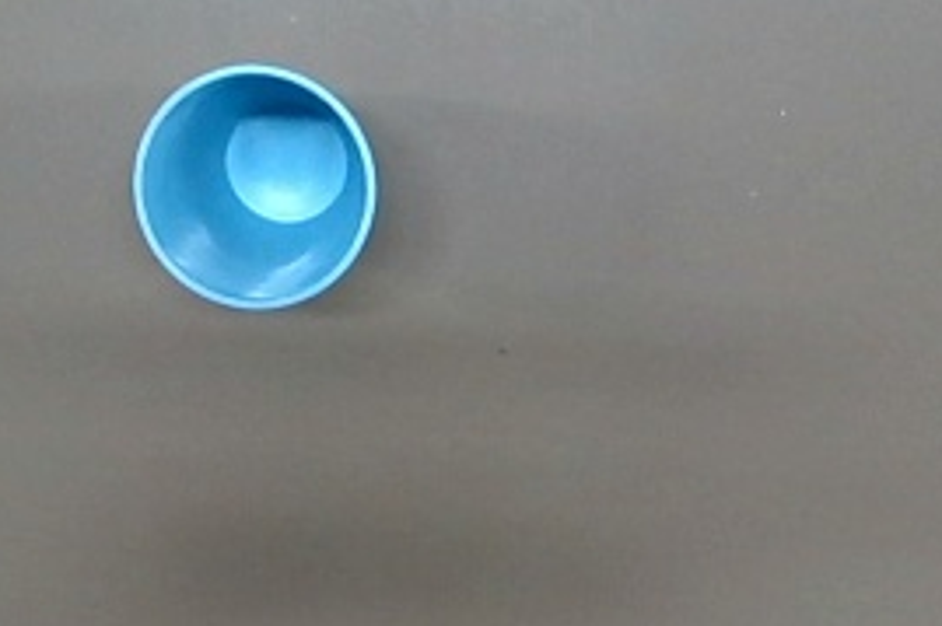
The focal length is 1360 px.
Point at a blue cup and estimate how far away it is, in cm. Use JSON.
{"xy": [257, 169], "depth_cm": 55.2}
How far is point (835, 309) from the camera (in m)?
0.57
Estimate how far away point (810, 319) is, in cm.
57.1
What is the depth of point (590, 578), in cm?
60.3
